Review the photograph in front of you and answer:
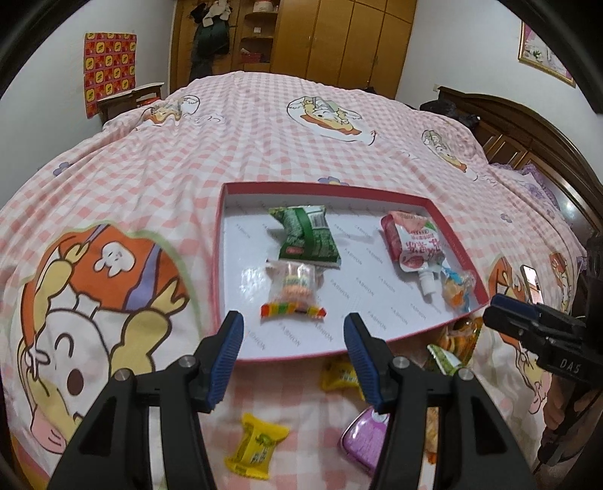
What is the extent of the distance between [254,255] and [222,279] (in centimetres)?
4.0

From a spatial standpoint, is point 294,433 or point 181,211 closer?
point 294,433

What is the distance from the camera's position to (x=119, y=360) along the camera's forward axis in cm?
12.3

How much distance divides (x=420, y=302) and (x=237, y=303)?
0.179 metres

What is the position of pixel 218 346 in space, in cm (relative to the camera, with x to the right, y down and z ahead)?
(-3.0, 3.6, 8.5)

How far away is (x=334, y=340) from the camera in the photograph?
17.3 centimetres

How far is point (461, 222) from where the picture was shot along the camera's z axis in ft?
1.059

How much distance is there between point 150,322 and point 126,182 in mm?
232

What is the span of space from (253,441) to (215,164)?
321mm

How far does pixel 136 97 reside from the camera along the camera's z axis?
1268 mm

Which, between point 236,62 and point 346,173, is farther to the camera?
point 236,62

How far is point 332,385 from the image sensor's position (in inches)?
5.91

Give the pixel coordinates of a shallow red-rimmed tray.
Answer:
(222, 241)

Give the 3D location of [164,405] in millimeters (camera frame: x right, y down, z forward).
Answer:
(-38, 45, 52)

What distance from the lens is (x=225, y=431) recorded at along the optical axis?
0.120m

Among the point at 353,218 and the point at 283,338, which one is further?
the point at 353,218

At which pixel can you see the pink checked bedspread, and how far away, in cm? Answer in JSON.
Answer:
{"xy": [264, 158], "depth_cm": 36.0}

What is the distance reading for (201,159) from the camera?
0.959 ft

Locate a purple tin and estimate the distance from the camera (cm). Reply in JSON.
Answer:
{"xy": [364, 434], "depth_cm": 12.2}

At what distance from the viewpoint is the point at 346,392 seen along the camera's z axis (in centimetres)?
15.3

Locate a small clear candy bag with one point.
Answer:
(296, 290)

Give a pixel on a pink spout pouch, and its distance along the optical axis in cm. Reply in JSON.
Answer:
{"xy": [413, 241], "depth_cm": 22.0}

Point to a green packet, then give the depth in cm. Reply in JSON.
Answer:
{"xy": [307, 238], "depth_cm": 19.5}
